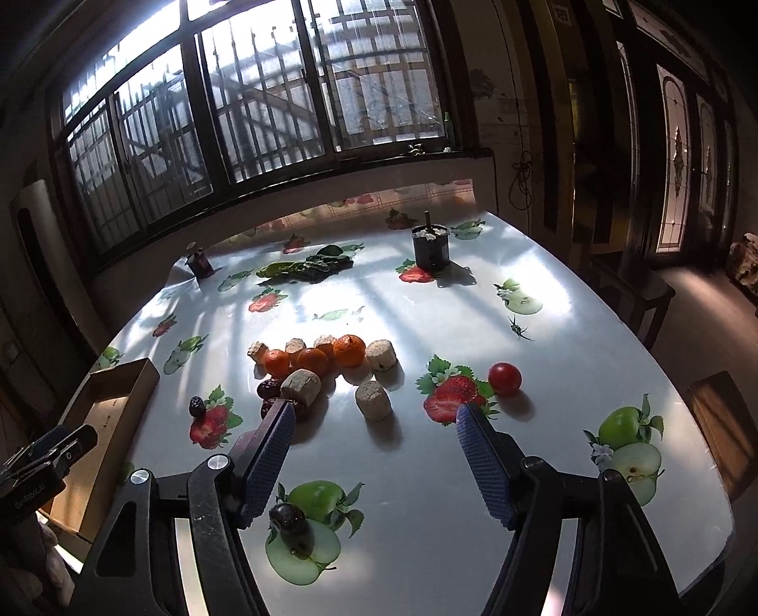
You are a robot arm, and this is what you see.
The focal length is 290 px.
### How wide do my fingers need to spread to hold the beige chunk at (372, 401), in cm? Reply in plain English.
Measured across, the beige chunk at (372, 401) comes to 2.6 centimeters.

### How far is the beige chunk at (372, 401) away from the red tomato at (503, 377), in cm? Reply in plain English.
The distance of the beige chunk at (372, 401) from the red tomato at (503, 377) is about 11.5 centimeters.

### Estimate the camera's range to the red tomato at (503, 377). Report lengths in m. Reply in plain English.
Measured from the camera, the red tomato at (503, 377) is 0.232 meters away.

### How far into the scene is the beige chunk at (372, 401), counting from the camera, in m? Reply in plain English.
The estimated depth of the beige chunk at (372, 401) from the camera is 0.237 meters.

